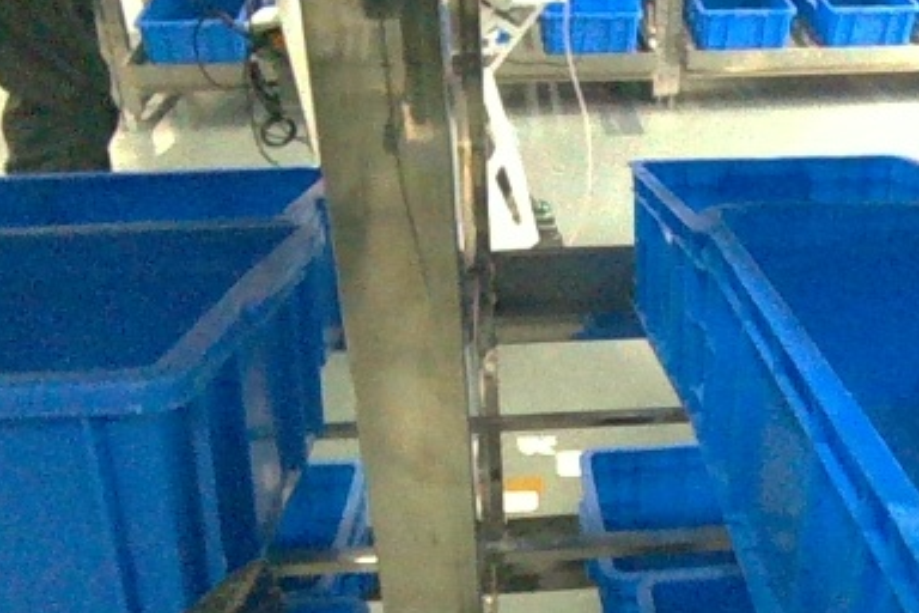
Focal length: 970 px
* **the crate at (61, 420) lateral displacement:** Left 23 cm.
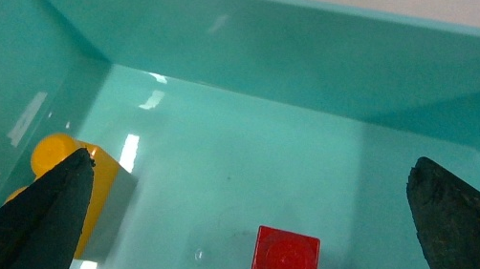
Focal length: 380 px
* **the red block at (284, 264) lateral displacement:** Right 2 cm.
